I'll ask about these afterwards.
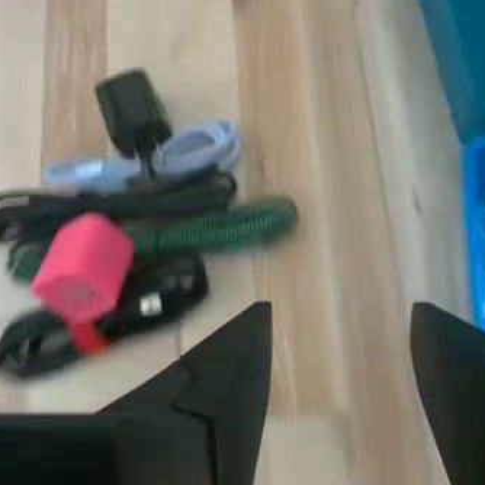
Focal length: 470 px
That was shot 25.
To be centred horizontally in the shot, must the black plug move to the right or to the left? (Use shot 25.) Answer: right
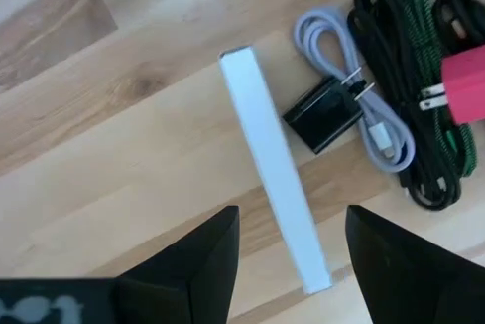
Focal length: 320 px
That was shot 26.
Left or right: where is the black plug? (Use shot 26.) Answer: right
